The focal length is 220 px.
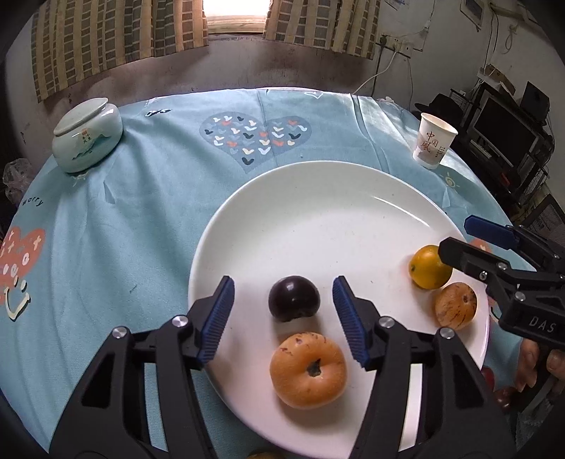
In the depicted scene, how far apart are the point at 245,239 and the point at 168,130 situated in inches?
9.44

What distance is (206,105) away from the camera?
34.2 cm

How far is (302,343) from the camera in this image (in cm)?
10.2

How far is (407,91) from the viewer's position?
0.890 metres

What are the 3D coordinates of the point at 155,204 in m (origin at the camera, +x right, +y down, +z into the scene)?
(-0.127, -0.019, 0.190)

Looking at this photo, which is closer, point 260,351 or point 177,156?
point 260,351

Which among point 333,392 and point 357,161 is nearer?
point 333,392

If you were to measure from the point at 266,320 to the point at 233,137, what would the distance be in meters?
0.244

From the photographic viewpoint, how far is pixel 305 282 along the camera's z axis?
131 mm

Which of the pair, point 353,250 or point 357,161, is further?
point 357,161

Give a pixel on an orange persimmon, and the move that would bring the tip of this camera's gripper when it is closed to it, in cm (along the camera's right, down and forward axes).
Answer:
(308, 370), offset (1.4, 4.0, -3.8)

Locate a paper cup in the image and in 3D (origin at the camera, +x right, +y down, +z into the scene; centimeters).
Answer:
(435, 145), at (24.9, -12.8, 27.2)

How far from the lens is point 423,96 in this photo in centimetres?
90.9

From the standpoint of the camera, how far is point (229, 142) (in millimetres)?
276

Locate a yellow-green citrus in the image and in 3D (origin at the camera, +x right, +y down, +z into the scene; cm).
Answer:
[429, 268], at (12.0, 3.6, 14.5)

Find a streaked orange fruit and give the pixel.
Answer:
(456,306)

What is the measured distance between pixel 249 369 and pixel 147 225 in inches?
6.05

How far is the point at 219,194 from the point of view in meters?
0.215

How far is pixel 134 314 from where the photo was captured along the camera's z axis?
0.415 feet

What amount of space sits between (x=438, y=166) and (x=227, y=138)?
0.366 meters

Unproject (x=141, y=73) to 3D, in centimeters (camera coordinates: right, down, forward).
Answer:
(-58.7, -62.8, 59.6)

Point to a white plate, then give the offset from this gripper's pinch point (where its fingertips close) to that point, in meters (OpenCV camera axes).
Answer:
[318, 219], offset (0.034, -0.039, 0.069)

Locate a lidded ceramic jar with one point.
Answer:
(87, 139)
